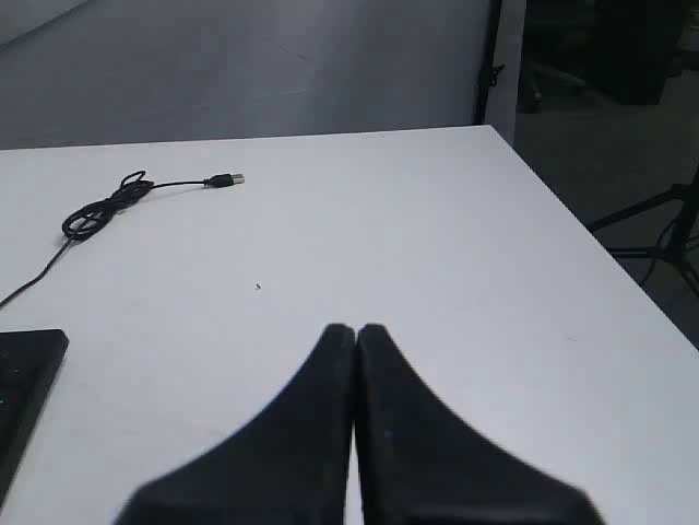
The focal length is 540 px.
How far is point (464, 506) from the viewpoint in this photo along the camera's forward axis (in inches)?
2.00

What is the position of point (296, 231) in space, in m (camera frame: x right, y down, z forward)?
(-0.046, -0.008, 0.478)

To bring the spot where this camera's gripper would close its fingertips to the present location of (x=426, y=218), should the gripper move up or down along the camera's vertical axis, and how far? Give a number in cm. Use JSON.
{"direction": "up", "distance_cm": 5.5}

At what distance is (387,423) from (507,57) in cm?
109.6

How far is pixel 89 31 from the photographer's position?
88.4cm

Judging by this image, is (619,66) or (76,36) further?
(619,66)

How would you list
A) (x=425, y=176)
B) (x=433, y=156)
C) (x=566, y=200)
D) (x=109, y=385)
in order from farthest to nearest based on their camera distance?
(x=566, y=200)
(x=433, y=156)
(x=425, y=176)
(x=109, y=385)

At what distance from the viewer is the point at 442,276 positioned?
42.5cm

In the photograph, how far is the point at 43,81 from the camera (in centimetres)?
90.0

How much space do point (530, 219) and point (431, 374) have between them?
21.9cm

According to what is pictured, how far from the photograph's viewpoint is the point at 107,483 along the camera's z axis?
279mm

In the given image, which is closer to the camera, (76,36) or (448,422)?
(448,422)

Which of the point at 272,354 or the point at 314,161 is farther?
the point at 314,161

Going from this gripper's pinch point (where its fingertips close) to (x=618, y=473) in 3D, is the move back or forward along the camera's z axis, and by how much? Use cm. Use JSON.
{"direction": "forward", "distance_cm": 16.5}

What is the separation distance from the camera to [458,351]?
357mm

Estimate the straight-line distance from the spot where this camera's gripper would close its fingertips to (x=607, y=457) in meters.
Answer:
0.235

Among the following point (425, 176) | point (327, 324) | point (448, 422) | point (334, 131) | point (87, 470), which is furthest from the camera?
point (334, 131)

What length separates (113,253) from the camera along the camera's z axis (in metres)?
0.450

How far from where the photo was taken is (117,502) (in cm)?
27.1

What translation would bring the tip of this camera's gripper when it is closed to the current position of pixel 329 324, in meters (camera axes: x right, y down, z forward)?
(-0.015, 0.025, 0.257)

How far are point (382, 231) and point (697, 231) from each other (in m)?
1.072

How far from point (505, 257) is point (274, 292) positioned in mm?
191

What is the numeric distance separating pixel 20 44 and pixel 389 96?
2.070 ft

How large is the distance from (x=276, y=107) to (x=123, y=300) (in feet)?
2.213

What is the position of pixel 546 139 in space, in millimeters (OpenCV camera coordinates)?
(845, -432, 2310)

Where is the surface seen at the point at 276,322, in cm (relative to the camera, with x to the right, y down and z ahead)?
(-5.1, 5.8, 38.1)

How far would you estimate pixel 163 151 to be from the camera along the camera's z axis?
0.614 meters
